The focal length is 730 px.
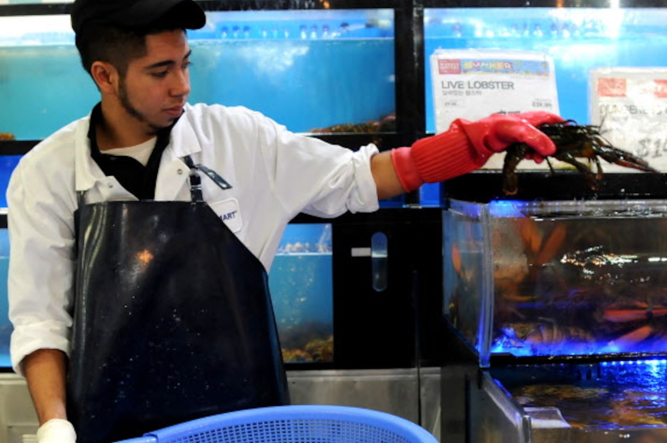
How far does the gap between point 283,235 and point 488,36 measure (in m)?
1.15

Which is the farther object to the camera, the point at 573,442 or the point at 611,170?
the point at 611,170

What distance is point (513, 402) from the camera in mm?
1622

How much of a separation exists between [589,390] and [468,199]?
588 mm

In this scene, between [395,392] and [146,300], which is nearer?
[146,300]

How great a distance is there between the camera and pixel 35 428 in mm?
2932

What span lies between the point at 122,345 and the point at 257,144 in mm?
587

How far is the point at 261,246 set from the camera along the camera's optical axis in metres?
1.85

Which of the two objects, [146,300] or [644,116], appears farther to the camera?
[644,116]

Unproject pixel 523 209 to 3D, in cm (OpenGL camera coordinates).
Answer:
(48, 3, -181)

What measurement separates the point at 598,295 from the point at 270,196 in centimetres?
84

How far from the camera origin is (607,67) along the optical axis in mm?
2441

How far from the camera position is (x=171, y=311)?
1642 mm

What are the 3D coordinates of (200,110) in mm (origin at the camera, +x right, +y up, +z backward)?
(-338, 284, -1858)

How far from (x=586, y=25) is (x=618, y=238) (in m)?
1.46

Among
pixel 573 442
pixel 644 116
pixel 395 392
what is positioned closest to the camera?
pixel 573 442

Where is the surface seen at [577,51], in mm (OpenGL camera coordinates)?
(1006, 703, -2935)

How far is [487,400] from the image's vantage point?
1.82 m

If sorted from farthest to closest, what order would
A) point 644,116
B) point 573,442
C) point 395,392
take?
point 395,392, point 644,116, point 573,442

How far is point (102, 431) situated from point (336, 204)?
0.77 m

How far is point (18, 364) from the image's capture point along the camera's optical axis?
5.54 ft

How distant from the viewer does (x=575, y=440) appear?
1.53 meters

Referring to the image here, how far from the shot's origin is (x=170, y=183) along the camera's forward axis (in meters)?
1.70
